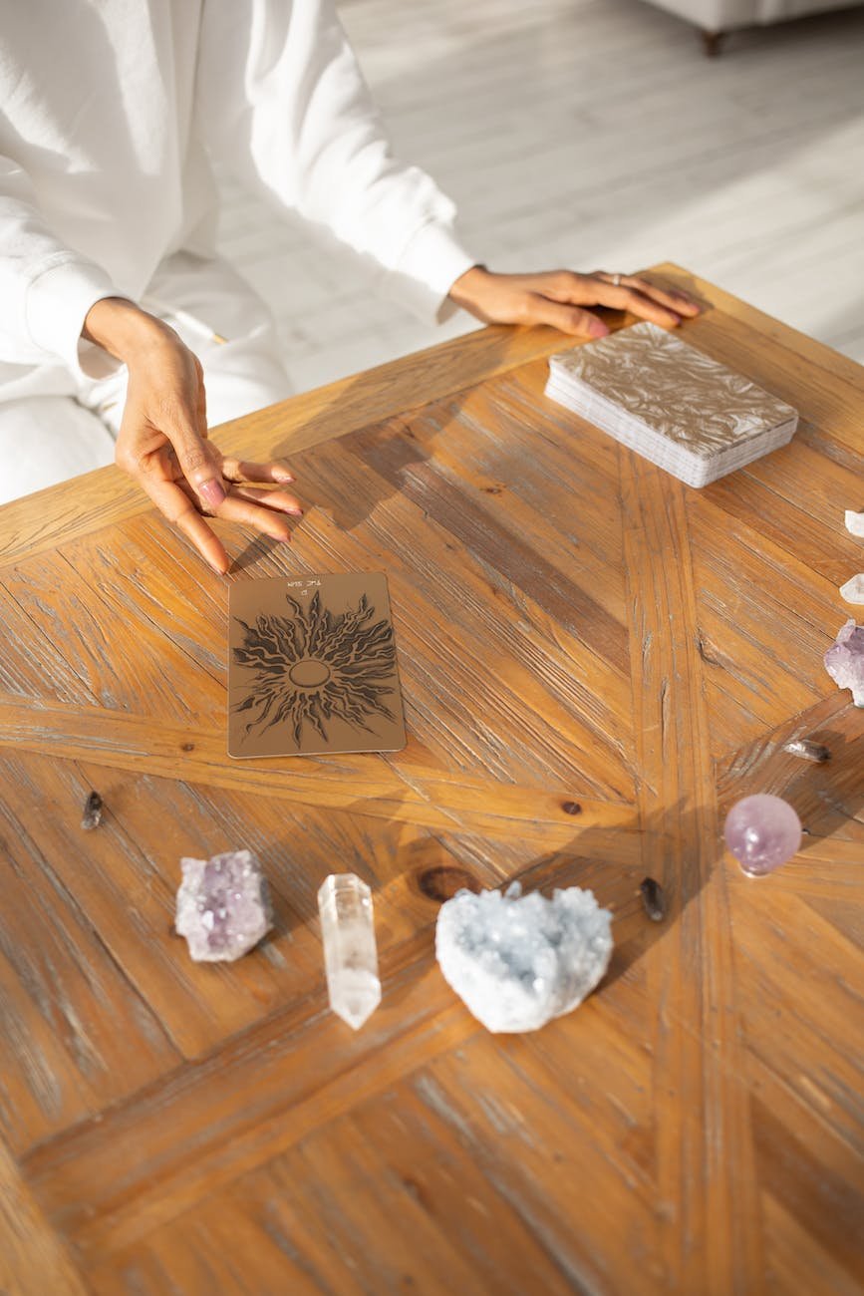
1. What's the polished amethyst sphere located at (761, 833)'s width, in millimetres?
Something like 35 mm.
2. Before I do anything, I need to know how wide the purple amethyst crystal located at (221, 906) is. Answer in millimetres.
Best guess: 38 mm.
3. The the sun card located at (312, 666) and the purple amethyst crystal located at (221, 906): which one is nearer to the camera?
The purple amethyst crystal is the nearer one.
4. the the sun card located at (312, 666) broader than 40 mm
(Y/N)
Y
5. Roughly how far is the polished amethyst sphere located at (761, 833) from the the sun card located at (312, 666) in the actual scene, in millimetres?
I'd say 235 mm.
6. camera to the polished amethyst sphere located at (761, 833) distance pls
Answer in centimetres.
Roughly 80.9 cm from the viewpoint.
